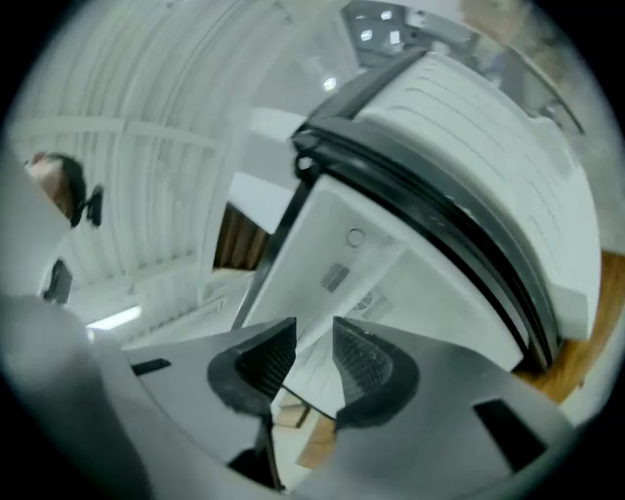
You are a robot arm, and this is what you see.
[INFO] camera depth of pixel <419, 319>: 0.320 meters
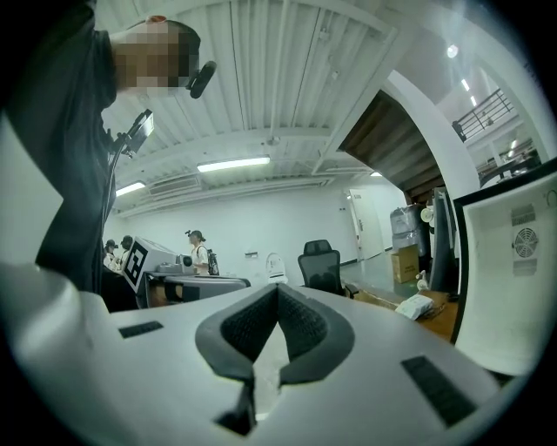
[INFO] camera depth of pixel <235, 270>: 2.932 meters
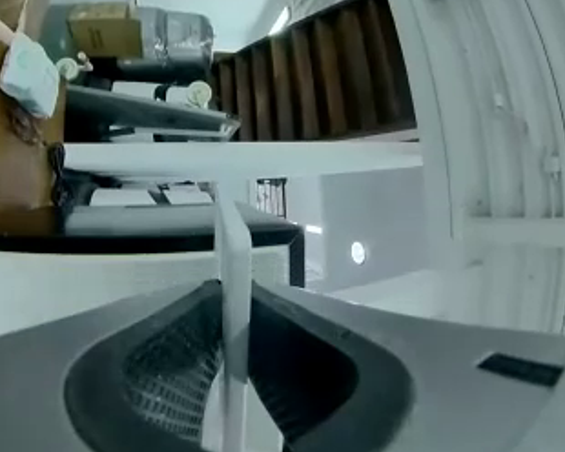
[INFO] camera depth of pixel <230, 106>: 3.020 meters
